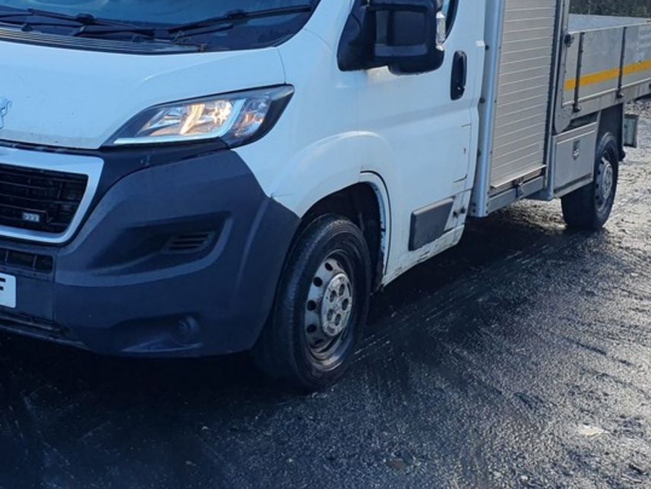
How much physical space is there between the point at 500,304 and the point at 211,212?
2.84 m

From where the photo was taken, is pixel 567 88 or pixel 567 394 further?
pixel 567 88

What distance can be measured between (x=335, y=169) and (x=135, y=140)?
923mm

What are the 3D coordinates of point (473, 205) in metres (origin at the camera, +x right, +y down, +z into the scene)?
(0.81, -0.22, 6.28)

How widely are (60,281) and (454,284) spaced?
130 inches

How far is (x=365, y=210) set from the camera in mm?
5253

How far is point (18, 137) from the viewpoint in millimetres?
4231

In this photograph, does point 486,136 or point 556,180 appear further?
point 556,180

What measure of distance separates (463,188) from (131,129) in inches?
95.0

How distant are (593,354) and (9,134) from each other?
3276 mm

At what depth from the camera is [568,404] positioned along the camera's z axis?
5278 mm

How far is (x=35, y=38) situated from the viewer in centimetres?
462

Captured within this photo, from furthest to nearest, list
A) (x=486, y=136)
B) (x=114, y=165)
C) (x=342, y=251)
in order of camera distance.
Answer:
(x=486, y=136), (x=342, y=251), (x=114, y=165)

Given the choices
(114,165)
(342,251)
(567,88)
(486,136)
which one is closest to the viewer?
(114,165)

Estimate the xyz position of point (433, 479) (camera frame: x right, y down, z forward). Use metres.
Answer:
(0.41, 0.89, 4.44)

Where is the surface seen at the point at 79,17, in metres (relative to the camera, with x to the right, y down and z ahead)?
(-1.07, -0.99, 4.77)

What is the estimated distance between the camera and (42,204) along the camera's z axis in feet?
13.9

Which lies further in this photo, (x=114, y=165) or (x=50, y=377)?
(x=50, y=377)

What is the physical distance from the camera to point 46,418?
4624 millimetres

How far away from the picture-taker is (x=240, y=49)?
4441 mm

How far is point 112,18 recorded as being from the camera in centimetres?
473

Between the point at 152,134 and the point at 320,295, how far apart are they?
3.66 feet

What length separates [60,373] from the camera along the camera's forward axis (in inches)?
200
